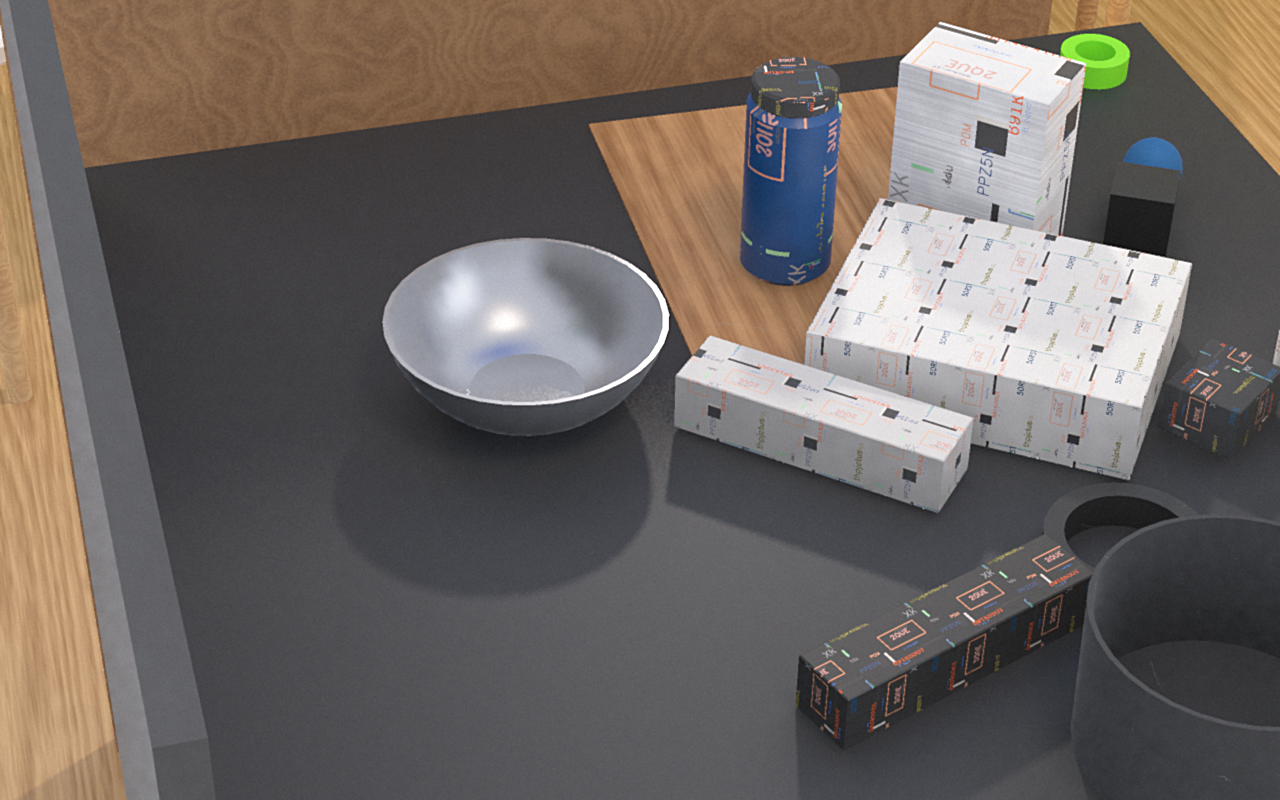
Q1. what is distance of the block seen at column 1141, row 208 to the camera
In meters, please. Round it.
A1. About 1.8 m

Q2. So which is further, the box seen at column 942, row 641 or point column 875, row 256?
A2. Point column 875, row 256

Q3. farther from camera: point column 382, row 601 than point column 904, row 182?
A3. No

